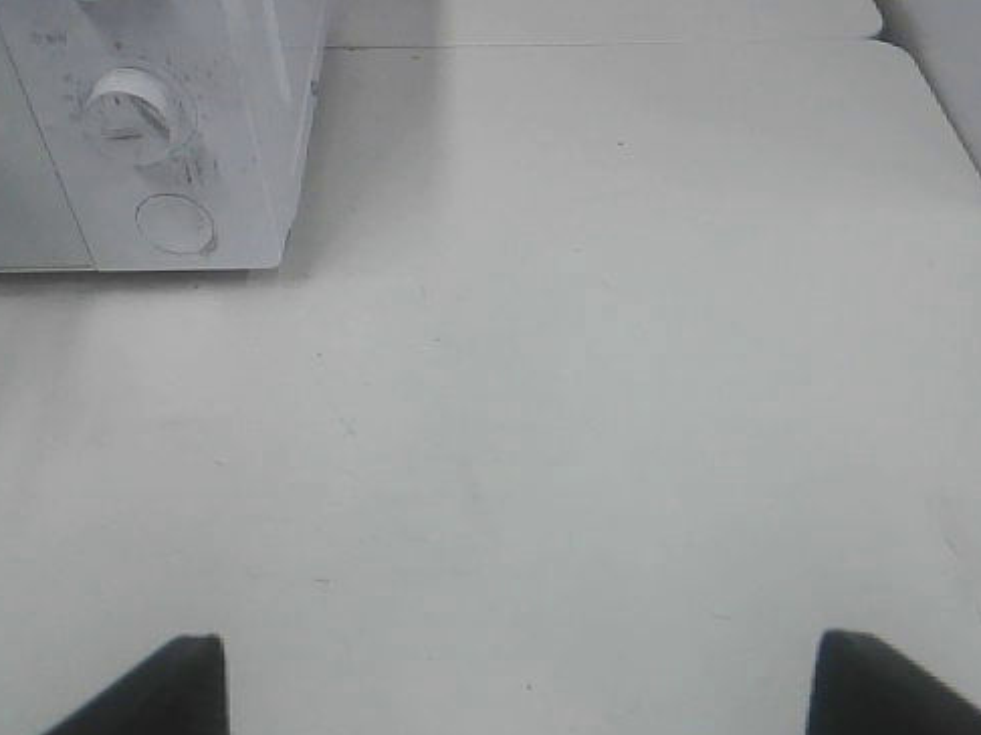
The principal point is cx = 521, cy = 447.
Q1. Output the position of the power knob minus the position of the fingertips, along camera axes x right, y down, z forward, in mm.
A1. (-161, -168, 308)

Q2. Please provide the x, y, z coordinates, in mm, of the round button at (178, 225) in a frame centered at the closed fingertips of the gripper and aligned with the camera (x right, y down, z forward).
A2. (-166, -137, 371)

